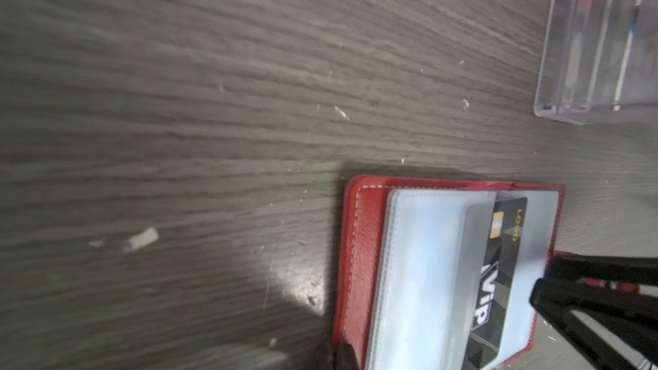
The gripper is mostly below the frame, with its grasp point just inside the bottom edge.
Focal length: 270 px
Query: What depth would a depth sensor at the camera report for the black credit card?
a) 5.0 inches
b) 2.6 inches
Result: a
Query: Does the end effector need a leftward or rightward shift to align with the black credit card?
a) right
b) left
Result: a
